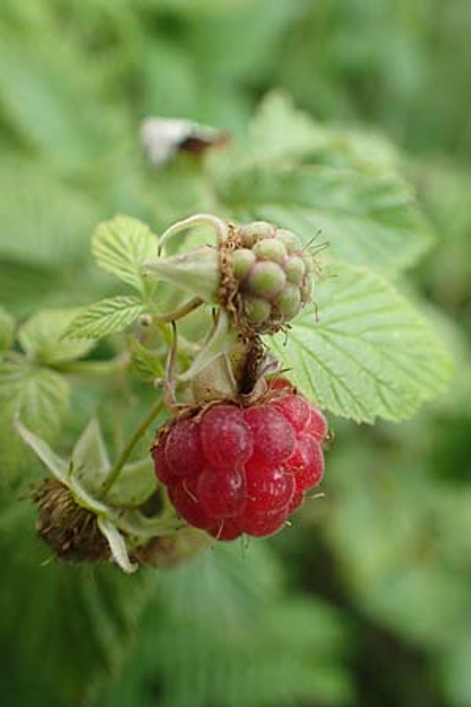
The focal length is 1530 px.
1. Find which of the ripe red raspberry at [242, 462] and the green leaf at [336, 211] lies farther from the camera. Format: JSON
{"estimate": "green leaf"}
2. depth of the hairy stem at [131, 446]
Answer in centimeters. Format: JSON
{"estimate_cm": 15.5}
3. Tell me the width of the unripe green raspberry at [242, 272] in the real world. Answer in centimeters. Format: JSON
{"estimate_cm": 1.0}
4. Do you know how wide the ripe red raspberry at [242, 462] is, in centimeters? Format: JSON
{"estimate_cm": 1.6}
